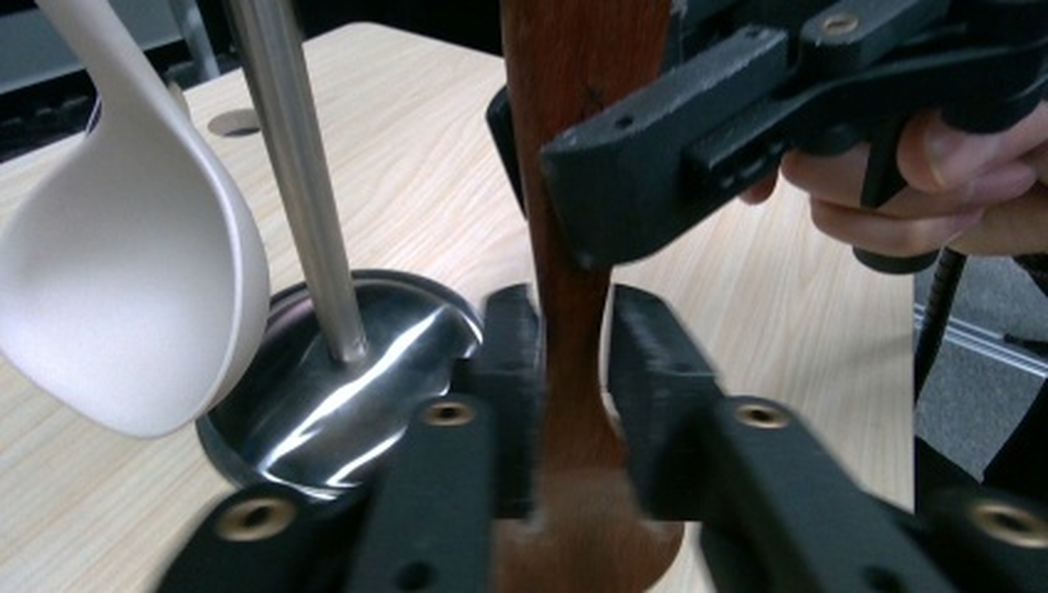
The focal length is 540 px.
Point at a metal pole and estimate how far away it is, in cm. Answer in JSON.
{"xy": [297, 174], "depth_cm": 18.8}
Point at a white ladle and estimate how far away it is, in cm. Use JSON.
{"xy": [132, 248], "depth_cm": 14.7}
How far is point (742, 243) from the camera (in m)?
0.381
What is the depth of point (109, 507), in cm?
22.2
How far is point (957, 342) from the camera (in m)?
1.234
